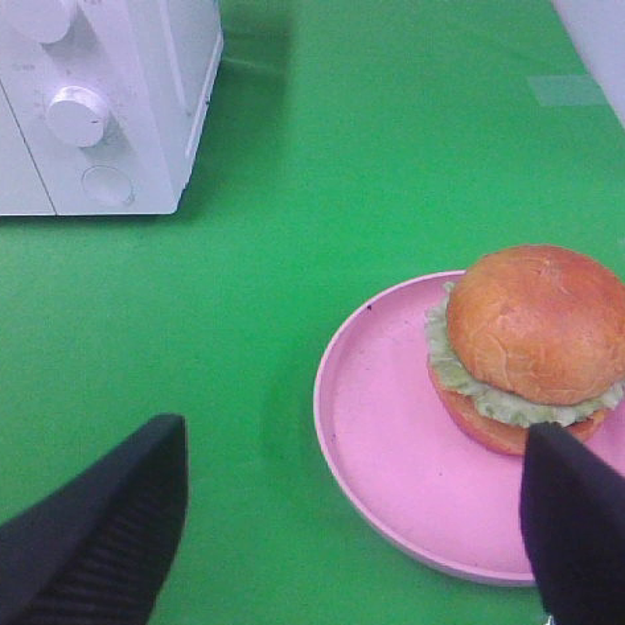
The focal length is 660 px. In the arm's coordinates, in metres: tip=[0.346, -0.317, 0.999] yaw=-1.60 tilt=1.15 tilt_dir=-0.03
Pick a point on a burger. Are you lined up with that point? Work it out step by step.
Burger: at (539, 341)
Going straight down, the gripper lands: below the image
Error right in the image ≈ 0.096 m
Error up in the image ≈ 0.153 m
Image right, in the arm's axes = (cos(yaw), sin(yaw)) = (cos(-1.60), sin(-1.60)) = (-0.029, -1.000)
Image up, in the arm's axes = (-sin(yaw), cos(yaw)) = (1.000, -0.029)
Move = error right · image right + error up · image up = 0.096 · (-0.029, -1.000) + 0.153 · (1.000, -0.029) = (0.150, -0.100) m
New position = tip + move = (0.346, -0.317) + (0.150, -0.100) = (0.496, -0.417) m
Length of the move = √(0.150² + (-0.100)²) = 0.180 m
Lined up (within 0.02 m)? 0.180 ≥ 0.02, so no
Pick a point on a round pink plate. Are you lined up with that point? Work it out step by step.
Round pink plate: at (387, 438)
Going straight down, the gripper lands: below the image
Error right in the image ≈ 0.024 m
Error up in the image ≈ 0.152 m
Image right, in the arm's axes = (cos(yaw), sin(yaw)) = (cos(-1.60), sin(-1.60)) = (-0.029, -1.000)
Image up, in the arm's axes = (-sin(yaw), cos(yaw)) = (1.000, -0.029)
Move = error right · image right + error up · image up = 0.024 · (-0.029, -1.000) + 0.152 · (1.000, -0.029) = (0.151, -0.028) m
New position = tip + move = (0.346, -0.317) + (0.151, -0.028) = (0.497, -0.345) m
Length of the move = √(0.151² + (-0.028)²) = 0.154 m
Lined up (within 0.02 m)? 0.154 ≥ 0.02, so no
